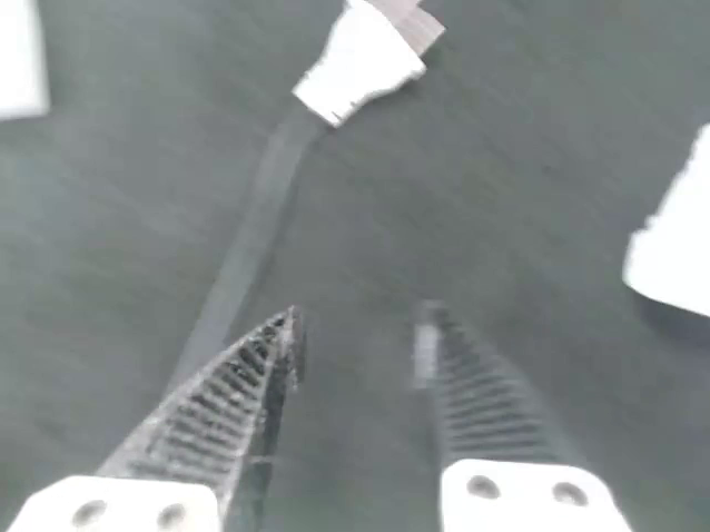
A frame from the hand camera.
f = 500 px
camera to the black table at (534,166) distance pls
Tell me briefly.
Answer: The black table at (534,166) has a depth from the camera of 18.4 cm.
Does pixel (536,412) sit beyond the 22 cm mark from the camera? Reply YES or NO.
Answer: NO
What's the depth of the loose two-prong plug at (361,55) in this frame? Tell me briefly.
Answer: From the viewpoint of this photo, the loose two-prong plug at (361,55) is 17.7 cm away.
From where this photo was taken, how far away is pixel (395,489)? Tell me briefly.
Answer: The estimated depth of pixel (395,489) from the camera is 18.3 cm.
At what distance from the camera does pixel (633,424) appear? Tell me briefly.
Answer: From the viewpoint of this photo, pixel (633,424) is 18.2 cm away.
